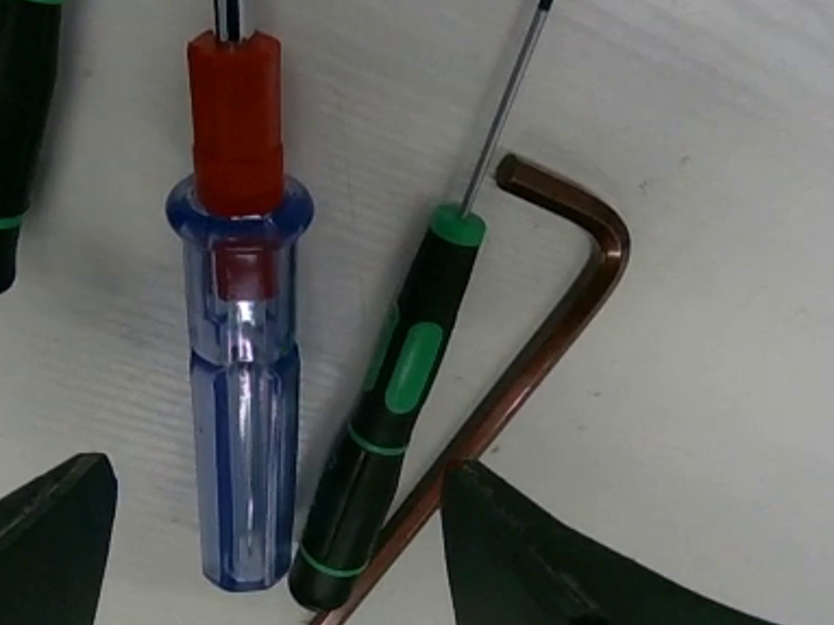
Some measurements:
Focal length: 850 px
Query: With +z pointing forward from the camera, does the thin green screwdriver seen at (382, 427) have the greater z coordinate compared with the thicker green-banded handle? Return JSON.
Result: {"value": "yes"}
Query: If the camera photo were rotated 360 degrees, which side of the thicker green-banded handle would the thin green screwdriver seen at (382, 427) appear on: right or left? Return JSON.
Result: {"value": "right"}
Query: Would pushing the blue screwdriver seen at (234, 384) away from the thicker green-banded handle send it rightward in this image? Return JSON.
Result: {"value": "yes"}
Query: Suppose a radar at the camera lens pinged once. Would the echo off the brown hex key seen at (519, 382) arrive after the echo off the thicker green-banded handle? Return JSON.
Result: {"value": "yes"}
Query: Measuring each object's horizontal distance from the right edge of the image, which is closer, the thin green screwdriver seen at (382, 427) or the brown hex key seen at (519, 382)? Return JSON.
Result: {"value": "the brown hex key"}
Query: To crop this photo so the brown hex key seen at (519, 382) is cut out but the blue screwdriver seen at (234, 384) stays in, which side should be trimmed: right or left? Return JSON.
Result: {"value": "right"}
